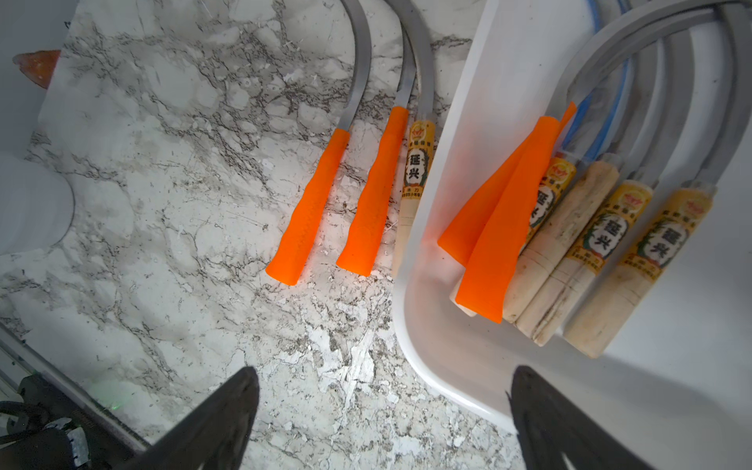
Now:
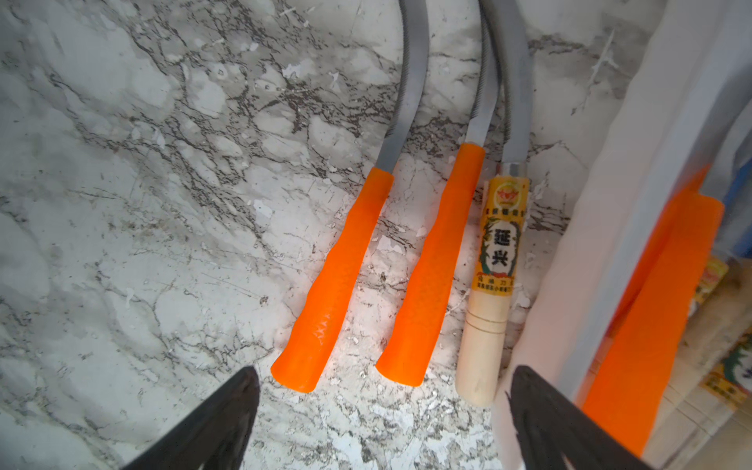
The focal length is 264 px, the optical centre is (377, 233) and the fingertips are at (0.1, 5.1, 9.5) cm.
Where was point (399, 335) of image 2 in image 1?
[352, 237]
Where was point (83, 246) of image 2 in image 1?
[156, 199]
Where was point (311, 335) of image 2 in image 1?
[292, 243]
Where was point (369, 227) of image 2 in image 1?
[334, 168]
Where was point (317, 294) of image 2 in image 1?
[298, 214]
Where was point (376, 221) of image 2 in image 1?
[339, 165]
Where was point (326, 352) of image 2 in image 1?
[303, 256]
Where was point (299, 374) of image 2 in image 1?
[283, 269]
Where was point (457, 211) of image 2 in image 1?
[390, 151]
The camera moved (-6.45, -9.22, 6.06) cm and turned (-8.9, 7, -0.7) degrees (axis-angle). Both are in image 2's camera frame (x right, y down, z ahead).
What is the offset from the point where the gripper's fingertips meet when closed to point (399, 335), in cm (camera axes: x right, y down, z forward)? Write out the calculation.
In image 1: (352, 237)
Lens distortion: small
Without the rotation = (352, 237) rotated by (8.9, -7, 0.7) degrees = (319, 195)
Parallax in y = 195 − 335 = -140 px
Pixels from centre = 195 − 233 = -38 px
Depth = (focal length × move down − pixels from centre × move ahead) ÷ parallax = (264 × (-9.22) − (-38) × 6.06) ÷ (-140) = (-2434.08 − (-230.28)) ÷ (-140) = -2203.8 ÷ (-140) = 15.7 cm
Right of the camera ≈ 1.3 cm
Down from the camera ≈ 5.7 cm
Offset = (right, down, depth) − fingertips = (1.3, 5.7, 15.7) − (0.1, 5.1, 9.5) = (1.2, 0.6, 6.2) cm
If I closed now, would that point be between the fingertips? no
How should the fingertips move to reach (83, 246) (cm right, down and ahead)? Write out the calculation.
In image 1: (156, 199)
Lens distortion: small
Without the rotation = (156, 199) rotated by (8.9, -7, 0.7) degrees = (85, 145)
Parallax in y = 145 − 246 = -101 px
Pixels from centre = 145 − 233 = -88 px
Depth = (focal length × move down − pixels from centre × move ahead) ÷ parallax = (264 × (-9.22) − (-88) × 6.06) ÷ (-101) = (-2434.08 − (-533.28)) ÷ (-101) = -1900.8 ÷ (-101) = 18.8 cm
Right of the camera = (x − centre x) × depth ÷ focal length = (83 − 377) × 18.8 ÷ 264 = -20.9 cm
Down from the camera = (y − centre y) × depth ÷ focal length = (246 − 233) × 18.8 ÷ 264 = 0.9 cm
Offset = (right, down, depth) − fingertips = (-20.9, 0.9, 18.8) − (0.1, 5.1, 9.5) = (-21.0, -4.2, 9.3) cm
If I closed now, would that point be between the fingertips? no
